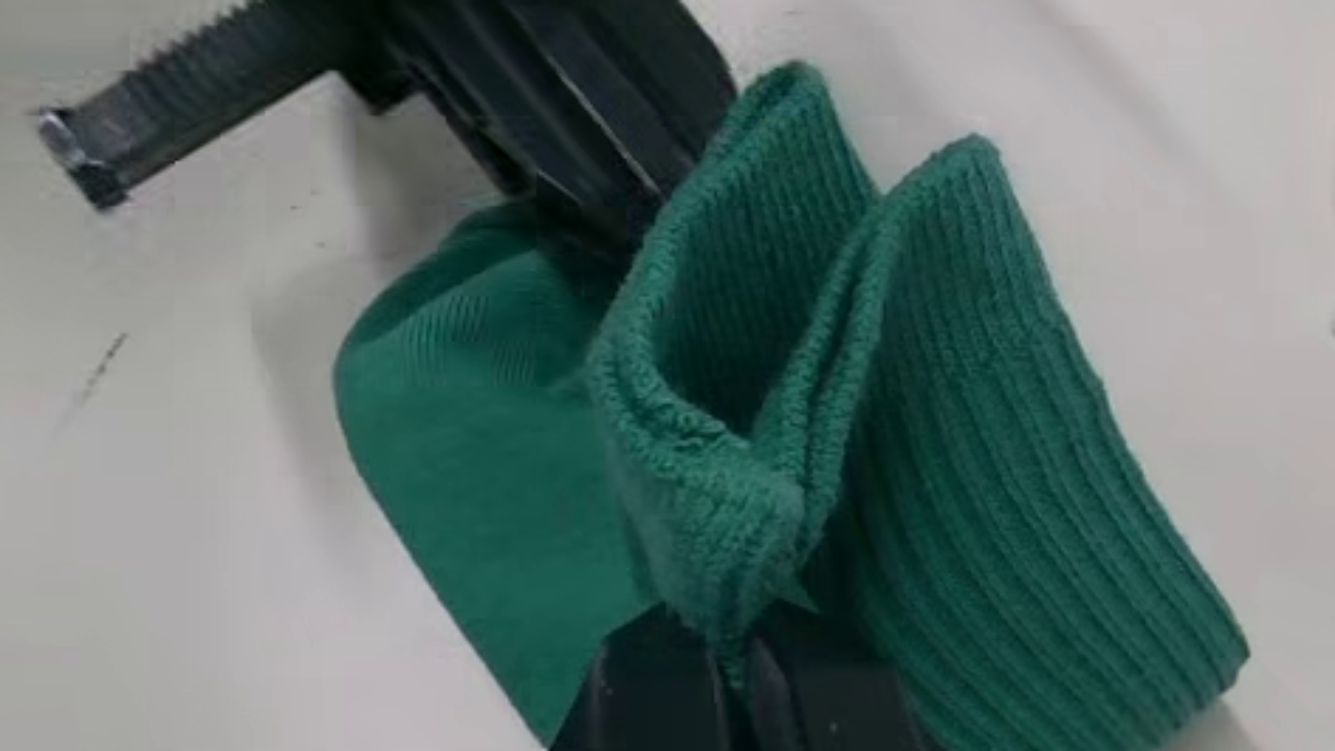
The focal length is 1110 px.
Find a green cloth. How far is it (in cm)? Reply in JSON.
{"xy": [831, 396], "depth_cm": 9.9}
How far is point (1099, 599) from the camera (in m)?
0.116
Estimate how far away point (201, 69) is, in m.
0.150
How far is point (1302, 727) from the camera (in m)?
0.138
